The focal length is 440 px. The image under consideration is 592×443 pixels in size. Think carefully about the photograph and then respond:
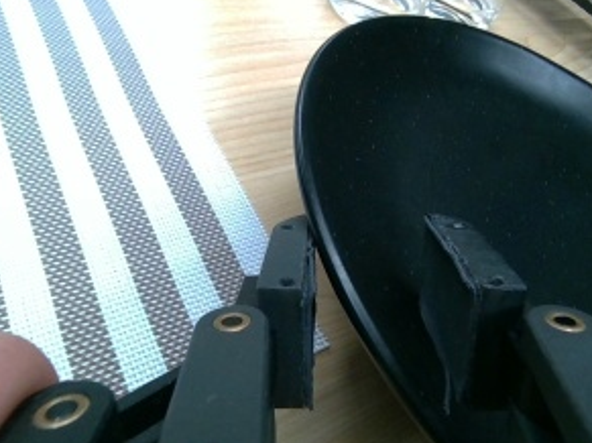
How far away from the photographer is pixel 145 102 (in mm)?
193

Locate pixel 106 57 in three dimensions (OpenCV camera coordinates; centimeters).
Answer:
(-8.4, -7.3, 20.4)

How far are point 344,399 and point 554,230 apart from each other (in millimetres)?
118

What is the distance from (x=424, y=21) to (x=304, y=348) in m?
0.169

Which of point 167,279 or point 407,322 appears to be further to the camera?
point 167,279

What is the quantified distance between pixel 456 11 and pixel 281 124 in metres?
0.182

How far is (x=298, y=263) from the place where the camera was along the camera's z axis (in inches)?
3.30

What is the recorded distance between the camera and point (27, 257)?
0.464 feet

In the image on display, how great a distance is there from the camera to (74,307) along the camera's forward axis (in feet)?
0.444

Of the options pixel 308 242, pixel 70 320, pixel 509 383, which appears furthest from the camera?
pixel 70 320

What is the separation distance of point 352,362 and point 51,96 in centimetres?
15.5

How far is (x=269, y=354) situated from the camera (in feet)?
0.217

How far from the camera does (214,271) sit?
0.153 meters

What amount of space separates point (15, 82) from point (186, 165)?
7.5 centimetres

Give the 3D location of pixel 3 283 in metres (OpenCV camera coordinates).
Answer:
(-0.085, 0.018, 0.135)

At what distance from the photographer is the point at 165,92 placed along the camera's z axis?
20.0 centimetres

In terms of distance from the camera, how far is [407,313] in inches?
4.49

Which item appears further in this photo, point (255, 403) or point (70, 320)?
point (70, 320)

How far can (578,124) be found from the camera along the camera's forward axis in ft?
0.667

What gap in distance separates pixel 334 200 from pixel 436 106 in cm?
9.7

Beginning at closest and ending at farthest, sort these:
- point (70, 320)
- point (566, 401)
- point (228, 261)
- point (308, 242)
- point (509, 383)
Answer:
point (566, 401), point (509, 383), point (308, 242), point (70, 320), point (228, 261)

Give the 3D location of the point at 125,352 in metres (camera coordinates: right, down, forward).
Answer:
(-0.049, 0.038, 0.131)

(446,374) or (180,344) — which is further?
(180,344)
